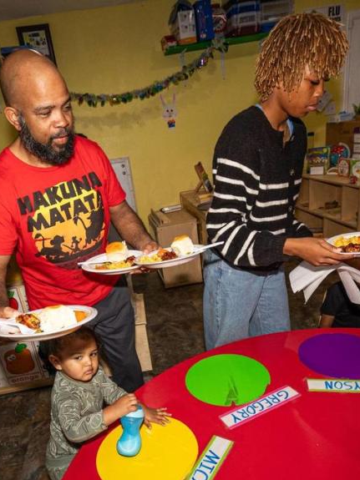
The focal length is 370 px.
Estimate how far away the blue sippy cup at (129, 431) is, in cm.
105.2
